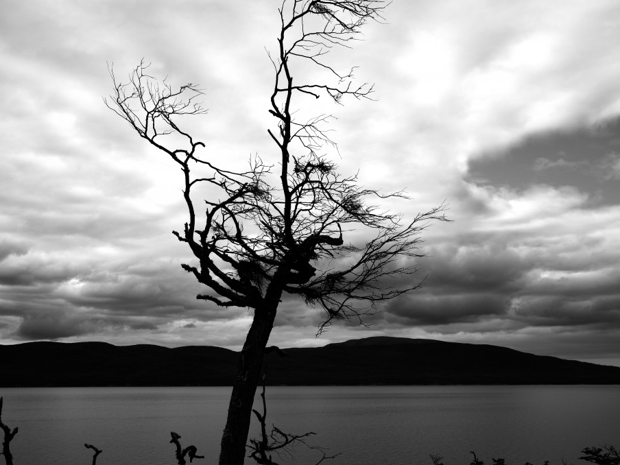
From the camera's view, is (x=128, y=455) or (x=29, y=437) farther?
(x=29, y=437)

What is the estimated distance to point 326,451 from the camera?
56.9 metres

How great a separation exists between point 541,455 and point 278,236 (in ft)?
178

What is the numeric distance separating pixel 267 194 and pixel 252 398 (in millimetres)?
2995

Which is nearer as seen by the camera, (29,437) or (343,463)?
(343,463)

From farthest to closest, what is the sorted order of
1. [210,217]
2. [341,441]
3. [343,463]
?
[341,441] → [343,463] → [210,217]

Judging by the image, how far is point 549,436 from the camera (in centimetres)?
7467

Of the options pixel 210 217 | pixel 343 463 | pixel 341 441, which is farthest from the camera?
pixel 341 441

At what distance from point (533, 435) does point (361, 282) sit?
245 feet

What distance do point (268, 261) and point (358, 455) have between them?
50.7 metres

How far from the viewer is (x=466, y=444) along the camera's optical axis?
2551 inches

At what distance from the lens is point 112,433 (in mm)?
77698

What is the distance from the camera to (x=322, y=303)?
972cm

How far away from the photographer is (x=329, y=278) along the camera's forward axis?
31.3 ft

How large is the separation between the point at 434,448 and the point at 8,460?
58362 millimetres

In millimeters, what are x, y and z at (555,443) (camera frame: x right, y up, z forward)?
(26025, -22407, 66891)

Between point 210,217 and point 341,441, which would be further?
point 341,441

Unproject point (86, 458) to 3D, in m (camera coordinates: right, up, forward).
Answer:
(-20.29, -20.54, 55.01)

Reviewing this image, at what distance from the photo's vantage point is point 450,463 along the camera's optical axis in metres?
49.3

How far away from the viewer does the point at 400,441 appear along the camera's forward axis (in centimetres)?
6776

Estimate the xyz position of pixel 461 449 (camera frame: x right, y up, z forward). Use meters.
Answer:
(14.59, -20.94, 60.25)

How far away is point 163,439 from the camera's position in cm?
6903

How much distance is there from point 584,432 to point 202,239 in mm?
84086
